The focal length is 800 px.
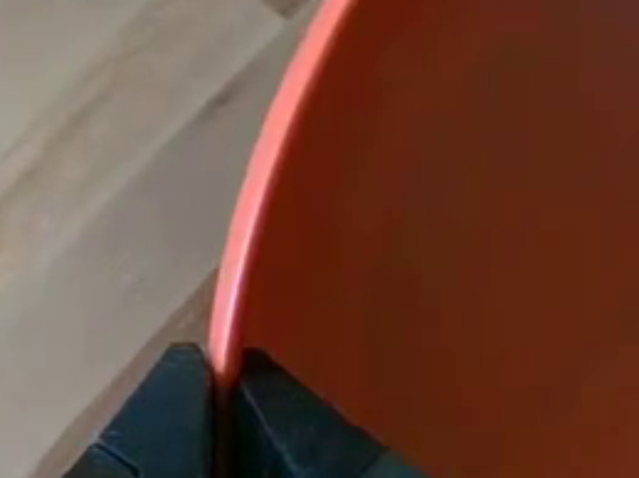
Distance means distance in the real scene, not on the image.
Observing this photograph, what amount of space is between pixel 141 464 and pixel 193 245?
8.38 inches

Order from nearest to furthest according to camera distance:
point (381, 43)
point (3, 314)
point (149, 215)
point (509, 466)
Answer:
point (381, 43)
point (509, 466)
point (3, 314)
point (149, 215)

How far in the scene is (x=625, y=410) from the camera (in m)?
0.16

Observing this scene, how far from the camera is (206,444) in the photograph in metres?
0.07

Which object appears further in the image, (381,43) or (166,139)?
(166,139)

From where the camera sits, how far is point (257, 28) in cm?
31.2

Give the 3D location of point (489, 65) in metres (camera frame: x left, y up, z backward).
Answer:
(-0.027, 0.029, -0.141)

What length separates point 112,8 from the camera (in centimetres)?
29.8

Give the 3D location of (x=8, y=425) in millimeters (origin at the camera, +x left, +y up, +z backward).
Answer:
(100, -61, -244)

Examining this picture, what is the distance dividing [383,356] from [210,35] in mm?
207

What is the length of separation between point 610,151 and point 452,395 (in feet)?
0.18

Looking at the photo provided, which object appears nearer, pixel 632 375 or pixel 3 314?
pixel 632 375

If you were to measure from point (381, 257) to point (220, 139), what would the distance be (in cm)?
17.5

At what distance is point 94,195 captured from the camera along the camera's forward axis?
274mm

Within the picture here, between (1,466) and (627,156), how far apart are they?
0.641ft

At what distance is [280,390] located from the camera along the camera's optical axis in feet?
0.29

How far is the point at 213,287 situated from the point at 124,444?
204 mm

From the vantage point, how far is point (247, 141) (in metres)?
0.30

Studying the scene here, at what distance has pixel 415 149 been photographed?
134 millimetres

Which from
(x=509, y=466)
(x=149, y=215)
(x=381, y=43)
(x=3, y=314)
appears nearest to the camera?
(x=381, y=43)

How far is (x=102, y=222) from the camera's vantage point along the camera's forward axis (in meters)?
0.27

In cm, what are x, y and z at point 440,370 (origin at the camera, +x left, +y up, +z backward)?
(-1.9, -2.2, -13.8)

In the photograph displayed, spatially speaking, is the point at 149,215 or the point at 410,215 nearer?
the point at 410,215
